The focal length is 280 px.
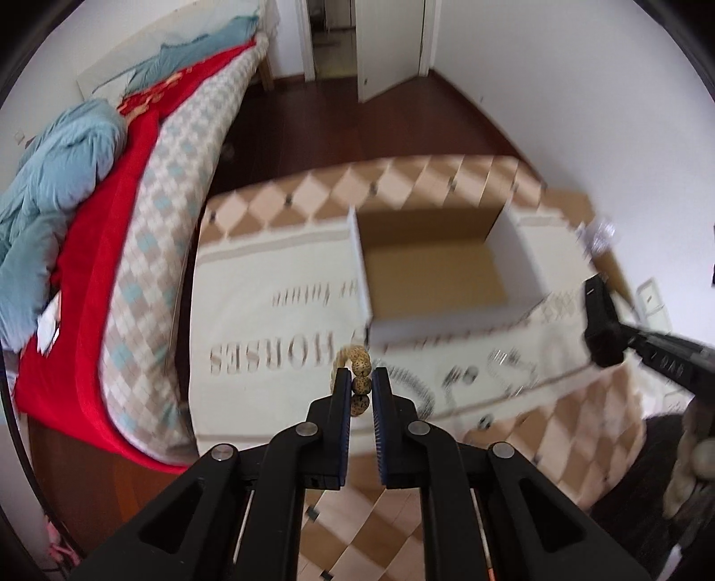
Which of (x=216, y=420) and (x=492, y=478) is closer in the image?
(x=492, y=478)

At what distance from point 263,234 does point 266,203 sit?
0.059m

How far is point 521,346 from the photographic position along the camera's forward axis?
27.1 centimetres

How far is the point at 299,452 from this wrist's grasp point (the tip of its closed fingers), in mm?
67

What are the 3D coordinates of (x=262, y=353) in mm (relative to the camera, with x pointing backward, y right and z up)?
(-274, -102, -53)

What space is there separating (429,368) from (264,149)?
4.215 ft

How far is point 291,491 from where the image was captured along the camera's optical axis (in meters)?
0.049

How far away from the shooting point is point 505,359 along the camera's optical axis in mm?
265

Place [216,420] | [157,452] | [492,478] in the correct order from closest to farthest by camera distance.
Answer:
1. [492,478]
2. [216,420]
3. [157,452]

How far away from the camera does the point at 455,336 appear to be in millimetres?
278

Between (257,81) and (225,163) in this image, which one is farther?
(257,81)

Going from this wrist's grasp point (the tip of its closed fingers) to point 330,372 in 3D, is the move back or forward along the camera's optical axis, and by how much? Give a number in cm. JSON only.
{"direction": "forward", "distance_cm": 13.5}

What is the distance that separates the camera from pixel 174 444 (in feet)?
0.905

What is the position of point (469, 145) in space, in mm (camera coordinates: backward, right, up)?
(-1120, 547, 779)

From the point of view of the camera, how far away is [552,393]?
0.246 meters

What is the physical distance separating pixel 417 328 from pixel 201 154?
1.857ft

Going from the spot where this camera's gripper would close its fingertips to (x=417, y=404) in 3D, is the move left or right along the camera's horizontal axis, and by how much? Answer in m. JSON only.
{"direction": "right", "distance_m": 0.057}

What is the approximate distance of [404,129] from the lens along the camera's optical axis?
116.2cm

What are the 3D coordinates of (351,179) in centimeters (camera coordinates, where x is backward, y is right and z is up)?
(-37.4, -1.1, 18.1)

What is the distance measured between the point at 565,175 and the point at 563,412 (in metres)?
1.001

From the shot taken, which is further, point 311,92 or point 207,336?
point 311,92

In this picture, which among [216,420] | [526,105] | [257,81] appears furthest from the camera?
[257,81]

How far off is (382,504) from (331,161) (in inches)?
45.95

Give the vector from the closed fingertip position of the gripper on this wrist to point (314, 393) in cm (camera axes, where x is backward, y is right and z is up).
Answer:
(-12.7, -4.4, -5.4)

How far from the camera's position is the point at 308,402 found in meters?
0.254

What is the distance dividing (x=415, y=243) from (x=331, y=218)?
113 mm

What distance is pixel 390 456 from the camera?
0.222 feet
